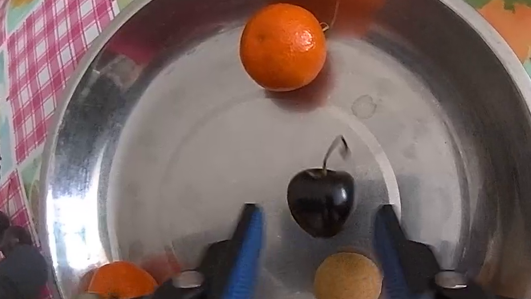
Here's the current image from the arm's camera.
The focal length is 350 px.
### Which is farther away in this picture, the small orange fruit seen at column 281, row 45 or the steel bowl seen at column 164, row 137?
I think the steel bowl.

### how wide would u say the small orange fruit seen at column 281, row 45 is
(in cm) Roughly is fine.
About 4 cm across.

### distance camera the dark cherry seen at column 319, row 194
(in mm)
122 mm, roughly.

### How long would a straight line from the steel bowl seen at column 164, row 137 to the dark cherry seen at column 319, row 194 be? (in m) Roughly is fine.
Around 0.09 m.

